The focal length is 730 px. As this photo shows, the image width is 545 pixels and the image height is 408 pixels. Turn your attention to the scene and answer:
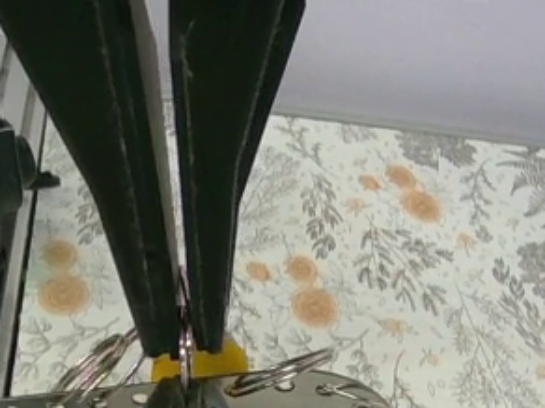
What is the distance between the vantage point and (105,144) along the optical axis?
0.368 ft

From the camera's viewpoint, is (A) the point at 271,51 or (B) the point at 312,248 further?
(B) the point at 312,248

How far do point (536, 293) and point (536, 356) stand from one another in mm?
74

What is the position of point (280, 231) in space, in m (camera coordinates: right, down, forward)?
(0.006, 0.026, 0.653)

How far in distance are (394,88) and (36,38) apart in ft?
2.555

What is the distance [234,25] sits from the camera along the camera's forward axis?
105mm

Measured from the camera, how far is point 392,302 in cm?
62.6

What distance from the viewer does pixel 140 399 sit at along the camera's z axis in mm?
150

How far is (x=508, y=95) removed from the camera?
88.0 centimetres

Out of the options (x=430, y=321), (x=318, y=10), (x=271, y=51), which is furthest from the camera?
(x=318, y=10)

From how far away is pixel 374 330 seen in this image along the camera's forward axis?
23.64 inches

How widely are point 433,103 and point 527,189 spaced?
0.155 metres

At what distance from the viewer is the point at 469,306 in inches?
25.47

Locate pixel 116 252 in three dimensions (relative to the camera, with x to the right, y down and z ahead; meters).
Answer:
(-0.027, 0.008, 0.124)

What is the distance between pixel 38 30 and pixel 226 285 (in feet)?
0.181

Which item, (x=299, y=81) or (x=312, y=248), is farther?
(x=299, y=81)

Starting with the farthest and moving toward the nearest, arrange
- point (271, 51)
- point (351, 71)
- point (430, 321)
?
point (351, 71), point (430, 321), point (271, 51)

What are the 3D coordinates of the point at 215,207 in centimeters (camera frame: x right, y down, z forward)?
(-1.0, 0.1, 12.1)

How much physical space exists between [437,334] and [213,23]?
54.7cm

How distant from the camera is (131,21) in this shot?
10.7 centimetres

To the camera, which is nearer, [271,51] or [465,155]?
[271,51]

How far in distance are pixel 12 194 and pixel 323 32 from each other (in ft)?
1.424

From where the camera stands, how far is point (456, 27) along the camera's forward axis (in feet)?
2.653
